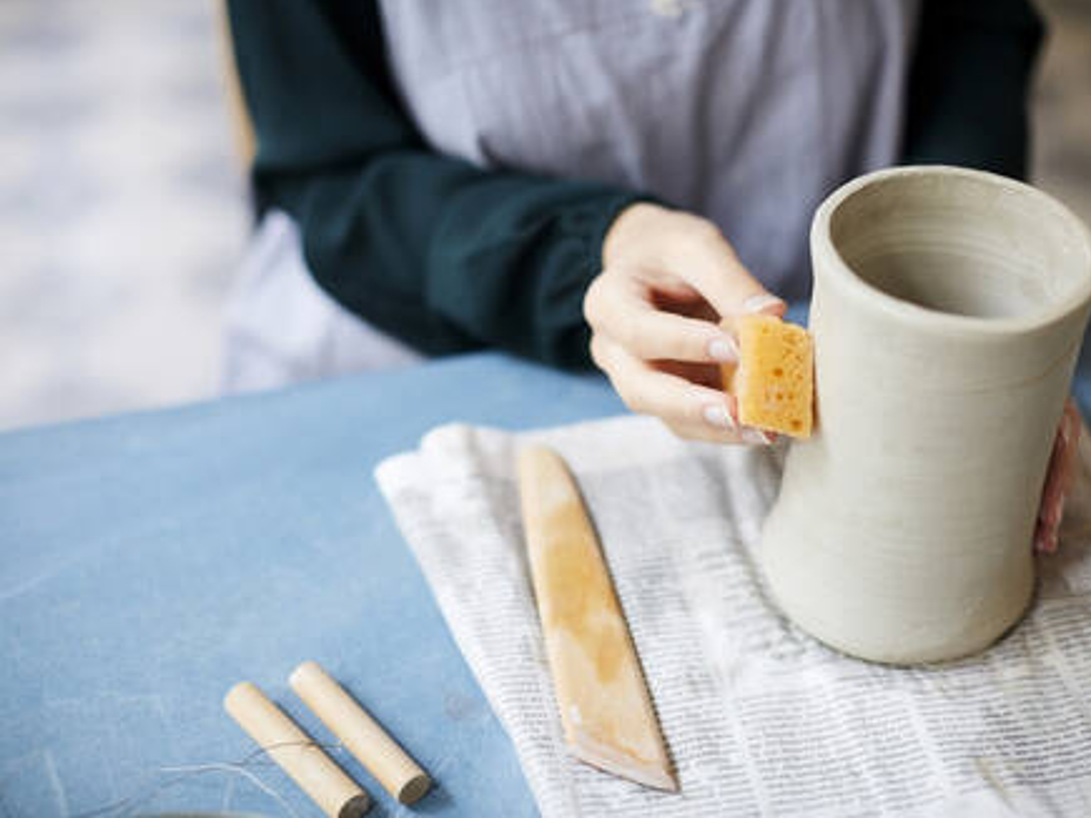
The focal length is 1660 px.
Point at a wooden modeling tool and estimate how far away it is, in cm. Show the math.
Position in the image: (588, 631)
Edges: (530, 447), (633, 779)
Apparent size = √((633 - 530)² + (779 - 447)²) = 348 px
Actual size ≈ 14.0 cm
Depth = focal length × actual size / apparent size = 1660 × 14.0 / 348 = 66.8 cm
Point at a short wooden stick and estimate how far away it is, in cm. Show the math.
Position in the image: (359, 733)
Edges: (297, 668), (420, 796)
Apparent size = √((420 - 297)² + (796 - 668)²) = 178 px
Actual size ≈ 6.9 cm
Depth = focal length × actual size / apparent size = 1660 × 6.9 / 178 = 64.3 cm
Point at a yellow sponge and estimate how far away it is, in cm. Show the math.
Position in the image: (773, 377)
Edges: (761, 317), (786, 432)
Apparent size = √((786 - 761)² + (432 - 317)²) = 118 px
Actual size ≈ 4.4 cm
Depth = focal length × actual size / apparent size = 1660 × 4.4 / 118 = 61.9 cm
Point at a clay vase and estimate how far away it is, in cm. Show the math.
Position in the image: (926, 412)
Edges: (876, 658), (976, 171)
Apparent size = √((976 - 876)² + (658 - 171)²) = 497 px
Actual size ≈ 18.6 cm
Depth = focal length × actual size / apparent size = 1660 × 18.6 / 497 = 62.1 cm
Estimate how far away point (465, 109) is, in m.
0.854
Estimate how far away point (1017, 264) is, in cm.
62.6
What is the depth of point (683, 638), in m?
0.679
